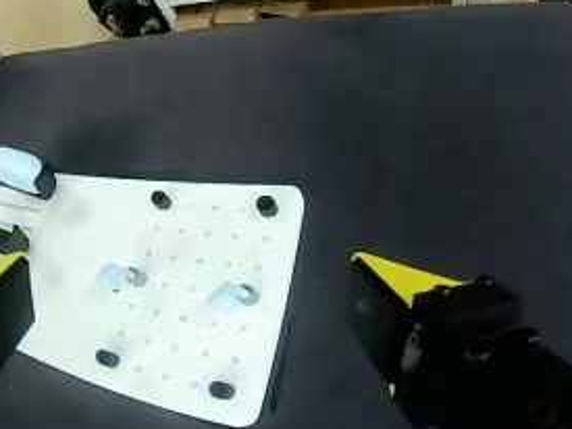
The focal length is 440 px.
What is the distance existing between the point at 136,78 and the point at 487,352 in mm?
409

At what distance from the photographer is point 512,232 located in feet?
0.831

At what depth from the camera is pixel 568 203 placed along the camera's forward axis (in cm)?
24.9

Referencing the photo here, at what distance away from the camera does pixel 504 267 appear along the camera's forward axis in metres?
0.245

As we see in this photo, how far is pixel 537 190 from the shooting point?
25.9cm

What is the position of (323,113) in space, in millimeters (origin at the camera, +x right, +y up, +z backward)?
(29, 75, -328)

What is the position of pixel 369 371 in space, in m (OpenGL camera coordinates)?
(0.049, -0.091, -0.239)

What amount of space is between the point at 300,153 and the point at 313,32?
0.131 m

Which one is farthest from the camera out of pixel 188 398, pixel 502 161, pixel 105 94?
pixel 105 94

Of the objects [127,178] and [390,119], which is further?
[127,178]

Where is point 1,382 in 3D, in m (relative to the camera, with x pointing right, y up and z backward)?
(-0.206, -0.145, -0.273)

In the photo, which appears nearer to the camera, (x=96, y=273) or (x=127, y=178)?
(x=96, y=273)

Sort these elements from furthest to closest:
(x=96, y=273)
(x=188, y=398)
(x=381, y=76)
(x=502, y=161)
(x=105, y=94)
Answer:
1. (x=105, y=94)
2. (x=381, y=76)
3. (x=96, y=273)
4. (x=502, y=161)
5. (x=188, y=398)

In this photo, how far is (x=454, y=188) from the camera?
0.276 metres

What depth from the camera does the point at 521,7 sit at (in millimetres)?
328

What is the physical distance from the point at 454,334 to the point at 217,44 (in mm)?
381

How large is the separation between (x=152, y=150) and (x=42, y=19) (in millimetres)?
2271

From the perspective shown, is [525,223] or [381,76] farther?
[381,76]

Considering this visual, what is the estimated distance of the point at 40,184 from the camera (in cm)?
32.2

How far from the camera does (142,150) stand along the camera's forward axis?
352mm

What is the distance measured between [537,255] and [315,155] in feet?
0.560

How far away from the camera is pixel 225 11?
5.032ft

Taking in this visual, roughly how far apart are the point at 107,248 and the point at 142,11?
1.579 meters
